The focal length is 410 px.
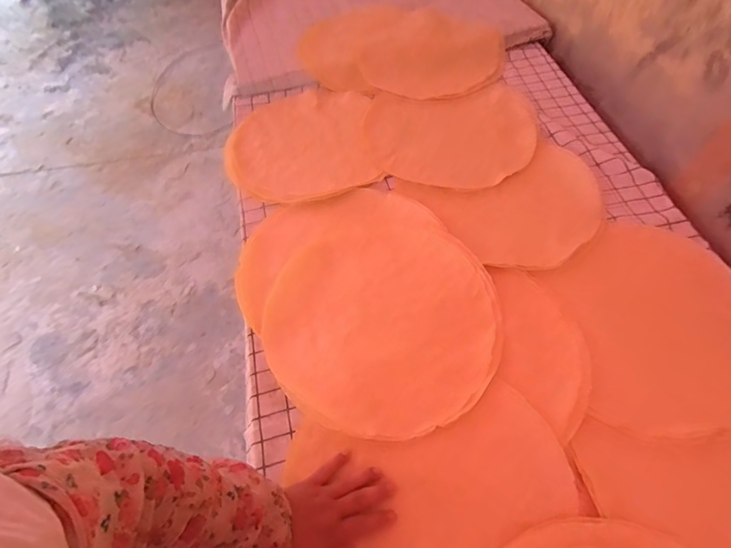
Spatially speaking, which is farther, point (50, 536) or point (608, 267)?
point (608, 267)

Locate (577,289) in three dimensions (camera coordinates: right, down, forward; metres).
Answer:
(0.339, 0.024, 0.685)

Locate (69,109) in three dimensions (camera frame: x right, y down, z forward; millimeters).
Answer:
(-1658, -922, 2217)

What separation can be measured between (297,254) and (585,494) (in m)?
0.529

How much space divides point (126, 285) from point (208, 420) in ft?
2.223

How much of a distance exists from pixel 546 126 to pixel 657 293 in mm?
425

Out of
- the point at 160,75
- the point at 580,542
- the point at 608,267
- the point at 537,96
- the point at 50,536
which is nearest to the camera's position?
the point at 50,536

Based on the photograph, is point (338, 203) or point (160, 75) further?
point (160, 75)

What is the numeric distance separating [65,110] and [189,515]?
8.706 feet

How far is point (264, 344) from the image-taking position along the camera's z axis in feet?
2.111

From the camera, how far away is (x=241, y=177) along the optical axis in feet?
2.774

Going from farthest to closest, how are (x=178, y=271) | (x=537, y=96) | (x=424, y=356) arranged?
(x=178, y=271) → (x=537, y=96) → (x=424, y=356)

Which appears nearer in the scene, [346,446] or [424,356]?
[346,446]

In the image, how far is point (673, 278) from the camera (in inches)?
27.15

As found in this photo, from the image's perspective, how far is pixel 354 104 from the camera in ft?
3.200

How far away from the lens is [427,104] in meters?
0.971

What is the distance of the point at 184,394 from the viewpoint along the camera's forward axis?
136.8 cm

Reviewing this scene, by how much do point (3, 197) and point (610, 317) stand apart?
2.537 meters

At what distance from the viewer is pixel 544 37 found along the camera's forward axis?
1.102 m

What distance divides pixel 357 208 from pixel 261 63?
512mm

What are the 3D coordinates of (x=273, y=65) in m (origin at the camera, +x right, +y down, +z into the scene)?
(-0.231, -0.519, 1.014)

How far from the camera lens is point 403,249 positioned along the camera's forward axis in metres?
0.725

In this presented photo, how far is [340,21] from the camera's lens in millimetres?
1060
